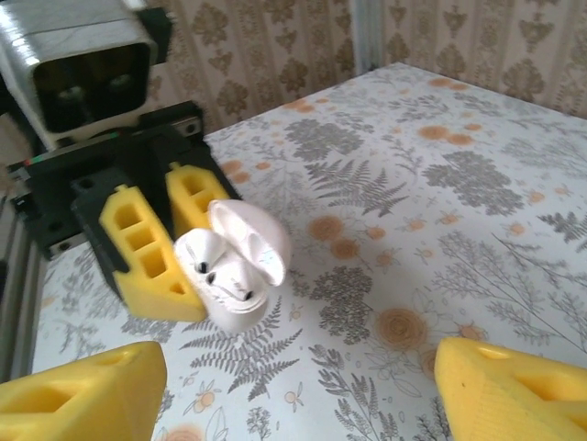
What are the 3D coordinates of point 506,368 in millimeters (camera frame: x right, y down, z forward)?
(43, 30, 72)

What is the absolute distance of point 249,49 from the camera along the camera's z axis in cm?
69.6

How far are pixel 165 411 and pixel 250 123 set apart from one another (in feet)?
1.647

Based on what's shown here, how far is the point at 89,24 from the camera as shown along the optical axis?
11.4 centimetres

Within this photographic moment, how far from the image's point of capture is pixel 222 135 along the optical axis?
0.646 m

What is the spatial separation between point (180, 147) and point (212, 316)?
8.3 cm

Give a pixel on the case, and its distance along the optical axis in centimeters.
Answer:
(238, 285), 13.5 centimeters

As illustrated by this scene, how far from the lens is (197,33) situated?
64.1cm

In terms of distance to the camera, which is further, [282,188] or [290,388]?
[282,188]

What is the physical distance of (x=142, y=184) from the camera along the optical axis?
0.598 ft

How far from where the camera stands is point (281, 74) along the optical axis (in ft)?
2.463

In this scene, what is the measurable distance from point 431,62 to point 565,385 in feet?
2.365

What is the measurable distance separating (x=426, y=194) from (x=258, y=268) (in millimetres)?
322

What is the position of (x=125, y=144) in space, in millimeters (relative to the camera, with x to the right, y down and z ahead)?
(-80, -35, 167)

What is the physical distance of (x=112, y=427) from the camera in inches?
2.73

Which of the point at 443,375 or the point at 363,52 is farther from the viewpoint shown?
the point at 363,52

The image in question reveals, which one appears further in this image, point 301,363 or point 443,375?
point 301,363

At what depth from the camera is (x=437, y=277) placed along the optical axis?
32.7 cm
